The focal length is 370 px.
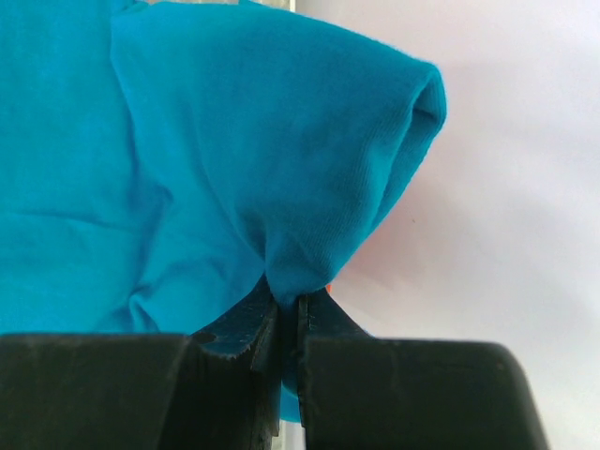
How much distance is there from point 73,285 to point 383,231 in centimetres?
19.2

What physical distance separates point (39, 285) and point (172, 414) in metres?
0.186

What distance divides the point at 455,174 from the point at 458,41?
7.5cm

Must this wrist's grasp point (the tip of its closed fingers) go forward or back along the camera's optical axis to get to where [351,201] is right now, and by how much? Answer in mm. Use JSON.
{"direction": "back", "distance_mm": 41}

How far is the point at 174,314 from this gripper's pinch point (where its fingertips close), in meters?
0.079

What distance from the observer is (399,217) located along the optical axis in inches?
9.94

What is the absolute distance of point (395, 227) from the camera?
25.7cm

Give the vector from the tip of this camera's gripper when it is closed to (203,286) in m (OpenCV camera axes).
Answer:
(-0.046, 0.013, 0.035)

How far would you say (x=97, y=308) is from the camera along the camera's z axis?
186 millimetres

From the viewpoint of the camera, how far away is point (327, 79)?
11.1 cm

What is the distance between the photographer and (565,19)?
16.8 centimetres

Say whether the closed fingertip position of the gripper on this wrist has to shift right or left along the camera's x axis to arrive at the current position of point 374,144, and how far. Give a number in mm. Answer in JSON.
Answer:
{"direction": "right", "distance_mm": 25}

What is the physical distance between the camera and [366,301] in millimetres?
284

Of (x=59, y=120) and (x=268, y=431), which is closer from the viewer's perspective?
(x=268, y=431)

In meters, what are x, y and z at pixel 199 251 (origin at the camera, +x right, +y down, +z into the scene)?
(-0.054, 0.014, 0.184)

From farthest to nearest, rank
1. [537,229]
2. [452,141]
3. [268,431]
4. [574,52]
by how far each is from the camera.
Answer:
1. [452,141]
2. [537,229]
3. [574,52]
4. [268,431]

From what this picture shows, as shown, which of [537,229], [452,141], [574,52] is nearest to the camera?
[574,52]

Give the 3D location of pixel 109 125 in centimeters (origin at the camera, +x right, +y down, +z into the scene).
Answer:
(-9.6, -4.7, 17.7)

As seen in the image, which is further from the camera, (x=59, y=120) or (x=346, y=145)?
(x=59, y=120)

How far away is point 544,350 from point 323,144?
0.573ft

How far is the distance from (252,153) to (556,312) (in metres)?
0.176

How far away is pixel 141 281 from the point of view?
191 mm

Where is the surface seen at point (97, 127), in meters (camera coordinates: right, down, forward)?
(-0.101, -0.046, 0.177)

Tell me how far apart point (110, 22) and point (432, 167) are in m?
0.188

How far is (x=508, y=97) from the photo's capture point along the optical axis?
7.48 inches

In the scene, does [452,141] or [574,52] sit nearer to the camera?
[574,52]

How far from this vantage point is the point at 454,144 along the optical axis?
0.217 meters
